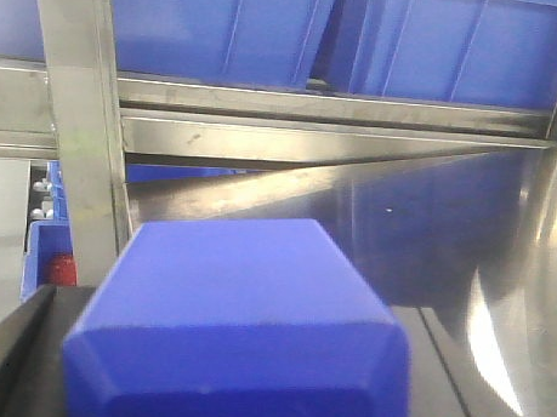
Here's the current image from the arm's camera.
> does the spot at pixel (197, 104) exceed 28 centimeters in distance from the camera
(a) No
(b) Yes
b
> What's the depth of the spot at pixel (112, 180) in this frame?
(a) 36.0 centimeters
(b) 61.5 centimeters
b
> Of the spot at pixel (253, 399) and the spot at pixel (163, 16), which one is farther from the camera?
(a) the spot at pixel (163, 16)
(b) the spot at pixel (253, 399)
a
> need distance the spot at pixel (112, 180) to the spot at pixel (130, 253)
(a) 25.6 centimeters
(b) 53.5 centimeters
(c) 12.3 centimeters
b
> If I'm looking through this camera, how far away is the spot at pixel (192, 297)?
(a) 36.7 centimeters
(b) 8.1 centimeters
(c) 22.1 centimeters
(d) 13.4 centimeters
b
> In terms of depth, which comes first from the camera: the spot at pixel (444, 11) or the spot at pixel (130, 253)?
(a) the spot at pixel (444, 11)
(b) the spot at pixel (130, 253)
b
